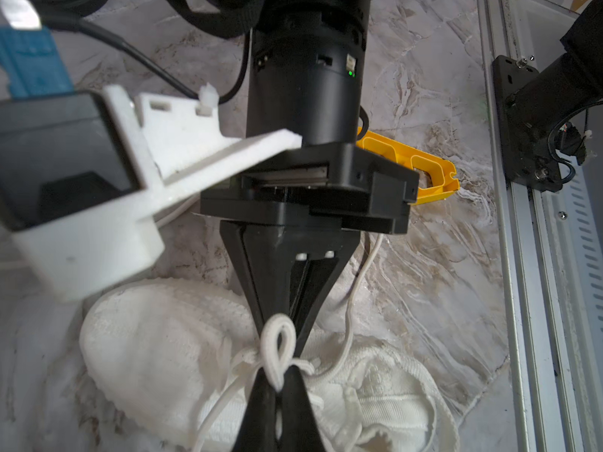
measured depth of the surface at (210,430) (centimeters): 13.7
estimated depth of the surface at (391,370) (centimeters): 15.7
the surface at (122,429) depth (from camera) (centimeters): 15.1
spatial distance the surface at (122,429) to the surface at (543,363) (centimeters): 36.2
